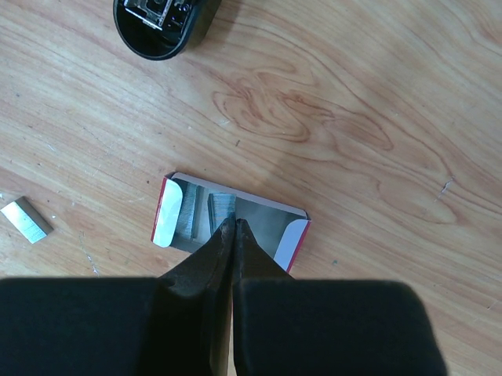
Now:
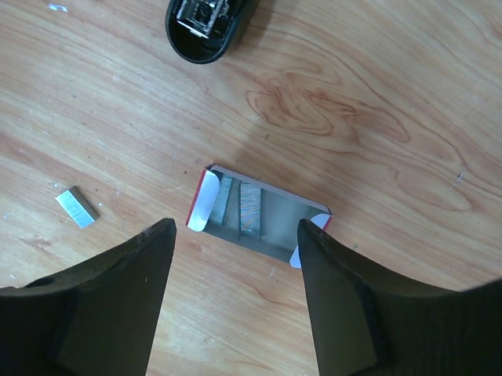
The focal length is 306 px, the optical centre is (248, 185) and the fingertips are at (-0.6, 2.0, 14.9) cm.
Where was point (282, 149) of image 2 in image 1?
[255, 156]
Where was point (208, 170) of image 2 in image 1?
[168, 178]
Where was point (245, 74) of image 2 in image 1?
[212, 73]
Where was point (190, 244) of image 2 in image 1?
[156, 260]
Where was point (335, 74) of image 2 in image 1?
[311, 74]
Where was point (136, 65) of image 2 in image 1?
[87, 61]
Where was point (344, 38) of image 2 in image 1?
[321, 35]
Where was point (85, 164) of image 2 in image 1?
[33, 172]
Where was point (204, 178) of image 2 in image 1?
[165, 187]
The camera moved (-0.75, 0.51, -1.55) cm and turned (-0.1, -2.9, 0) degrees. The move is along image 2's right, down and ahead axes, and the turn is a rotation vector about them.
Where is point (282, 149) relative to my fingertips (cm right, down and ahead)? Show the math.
Match in image 1: (255, 156)
Lens distortion: small, but the point shifts too little to triangulate reliably
Depth by eye ~ 15.9 cm
Right of the camera = (x - centre x) * depth / focal length = (282 - 248) * 15.9 / 306 = 1.8 cm
Down from the camera = (y - centre y) * depth / focal length = (149 - 185) * 15.9 / 306 = -1.9 cm
Offset = (right, down, depth) - fingertips = (1.8, -1.9, 15.9) - (-0.6, 2.0, 14.9) = (2.4, -3.9, 1.0) cm
Would closing now pinch that exact spot? no
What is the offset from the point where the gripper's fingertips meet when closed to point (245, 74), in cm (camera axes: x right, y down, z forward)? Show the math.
Match in image 1: (212, 73)
Lens distortion: small
Without the rotation = (212, 73) rotated by (0.1, 2.9, 0) degrees = (228, 73)
Disparity in x = 228 - 245 = -17 px
Pixels from centre = 228 - 248 = -20 px
Depth = (focal length * move right - pixels from centre * move ahead) / disparity = (306 * (-0.75) - (-20) * (-1.55)) / (-17) = (-229.5 - 31) / (-17) = -260.5 / (-17) = 15.3 cm
Right of the camera = (x - centre x) * depth / focal length = (245 - 248) * 15.3 / 306 = -0.2 cm
Down from the camera = (y - centre y) * depth / focal length = (74 - 185) * 15.3 / 306 = -5.6 cm
Offset = (right, down, depth) - fingertips = (-0.2, -5.6, 15.3) - (-0.6, 2.0, 14.9) = (0.4, -7.6, 0.4) cm
Would closing now pinch that exact spot? no
